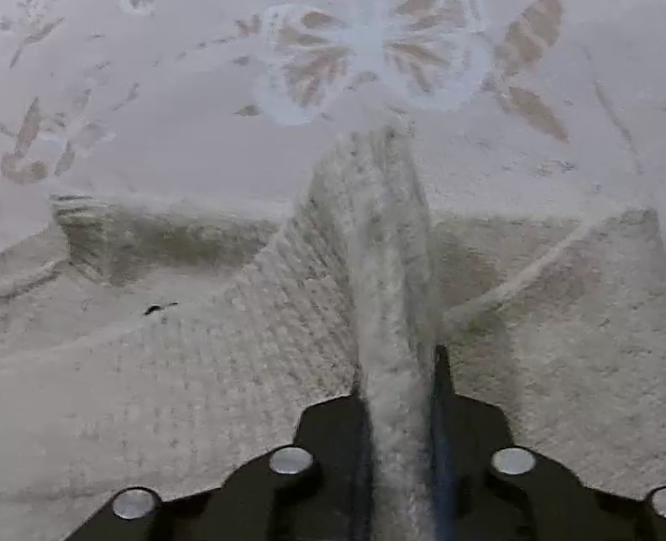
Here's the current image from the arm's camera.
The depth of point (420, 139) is 199 millimetres.
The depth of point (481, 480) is 80 millimetres.
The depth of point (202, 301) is 176 millimetres.
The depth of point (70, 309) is 203 millimetres.
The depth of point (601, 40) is 189 millimetres.
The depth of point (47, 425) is 177 millimetres.
